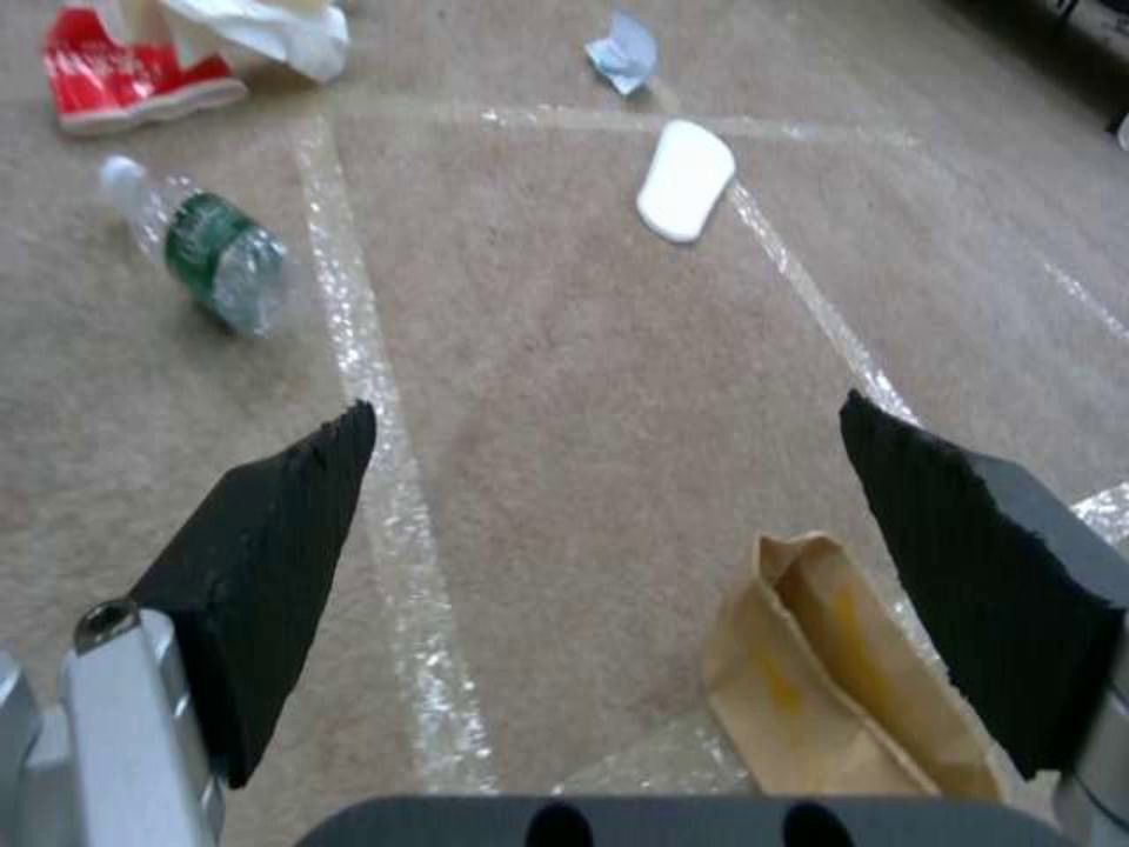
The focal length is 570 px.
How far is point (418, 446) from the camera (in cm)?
43.4
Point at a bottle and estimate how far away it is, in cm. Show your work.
Location: (233, 266)
Edge pixels: (105, 162), (282, 305)
Size in pixels = √((282 − 105)² + (305 − 162)²) = 228 px
Real size ≈ 17.1 cm
Depth = focal length × real size ÷ size in pixels = 570 × 17.1 ÷ 228 = 42.8 cm
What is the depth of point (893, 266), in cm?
81.6
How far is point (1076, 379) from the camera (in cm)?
78.7
